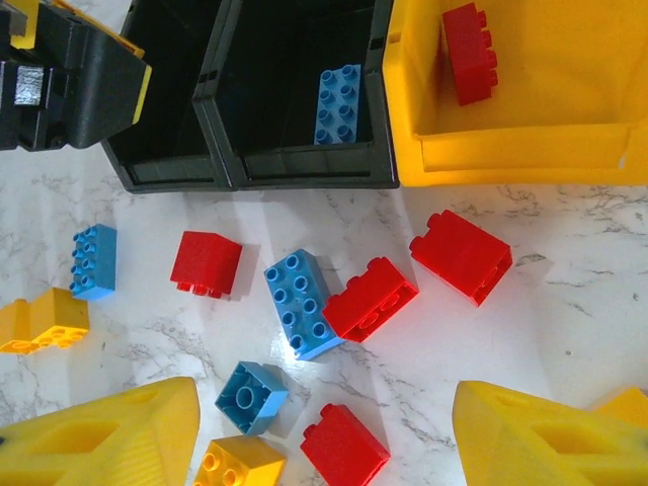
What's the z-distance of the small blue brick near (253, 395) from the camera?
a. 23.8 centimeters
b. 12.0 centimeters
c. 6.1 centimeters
a
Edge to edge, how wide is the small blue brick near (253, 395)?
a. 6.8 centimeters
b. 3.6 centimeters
b
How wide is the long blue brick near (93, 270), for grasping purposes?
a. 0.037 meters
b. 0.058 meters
a
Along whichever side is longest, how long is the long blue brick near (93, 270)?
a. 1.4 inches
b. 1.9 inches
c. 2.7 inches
c
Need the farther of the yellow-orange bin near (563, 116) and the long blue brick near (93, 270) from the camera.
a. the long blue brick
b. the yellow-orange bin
a
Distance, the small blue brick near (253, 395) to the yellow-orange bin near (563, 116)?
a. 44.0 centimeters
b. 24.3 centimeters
b
